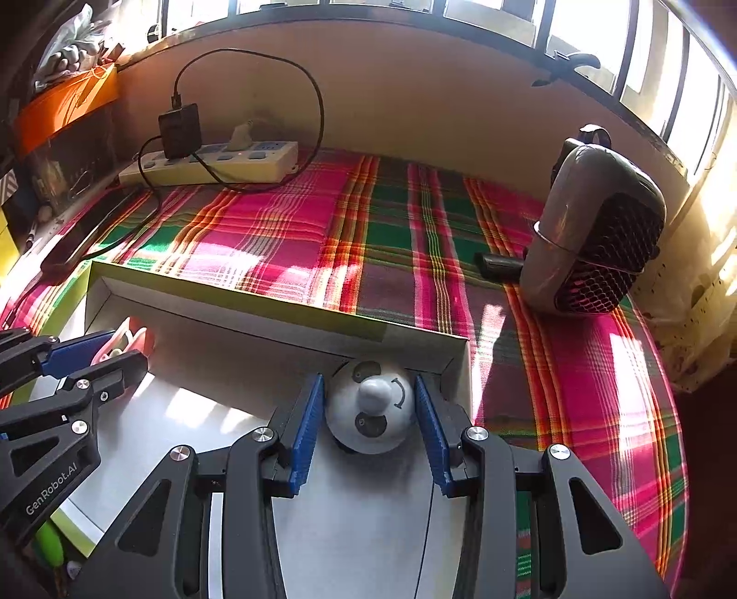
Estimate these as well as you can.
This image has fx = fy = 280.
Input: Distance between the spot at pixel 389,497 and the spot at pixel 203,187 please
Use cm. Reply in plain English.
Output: The estimated distance from the spot at pixel 203,187 to the spot at pixel 389,497 is 32.6 cm.
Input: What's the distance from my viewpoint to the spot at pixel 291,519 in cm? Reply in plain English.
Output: The spot at pixel 291,519 appears at a camera distance of 9.3 cm.
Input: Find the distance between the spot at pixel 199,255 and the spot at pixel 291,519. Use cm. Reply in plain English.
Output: From the spot at pixel 199,255 to the spot at pixel 291,519 it is 18.3 cm.
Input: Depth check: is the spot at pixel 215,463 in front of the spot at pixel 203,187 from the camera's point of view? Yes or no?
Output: Yes
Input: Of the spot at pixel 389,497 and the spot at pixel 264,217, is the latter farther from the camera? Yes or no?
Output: Yes
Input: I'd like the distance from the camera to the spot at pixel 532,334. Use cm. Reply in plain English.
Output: The spot at pixel 532,334 lies at roughly 17.7 cm from the camera.
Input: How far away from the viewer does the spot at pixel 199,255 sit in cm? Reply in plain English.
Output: Looking through the camera, the spot at pixel 199,255 is about 18.4 cm away.
